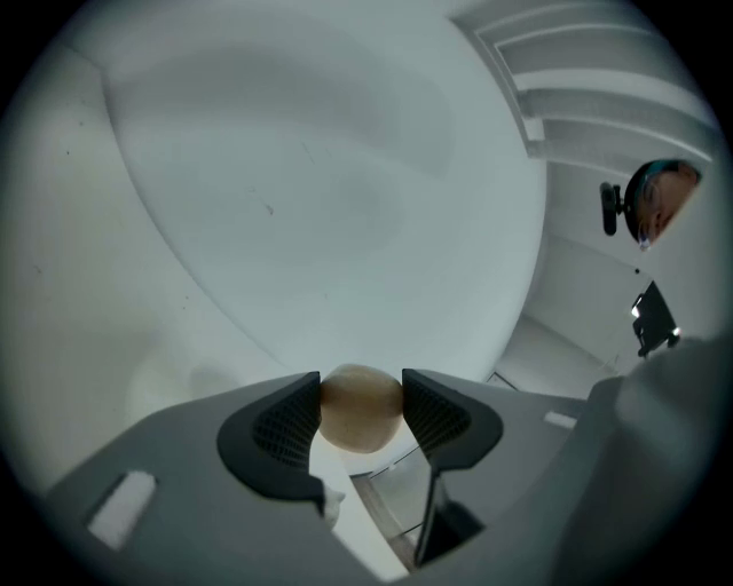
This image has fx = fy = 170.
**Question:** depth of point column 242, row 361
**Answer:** About 267 mm

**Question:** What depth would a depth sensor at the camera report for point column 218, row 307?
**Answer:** About 221 mm

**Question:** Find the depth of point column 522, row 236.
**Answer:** About 744 mm

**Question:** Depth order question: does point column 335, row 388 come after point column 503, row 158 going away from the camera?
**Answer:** No

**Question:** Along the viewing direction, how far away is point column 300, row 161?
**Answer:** About 205 mm

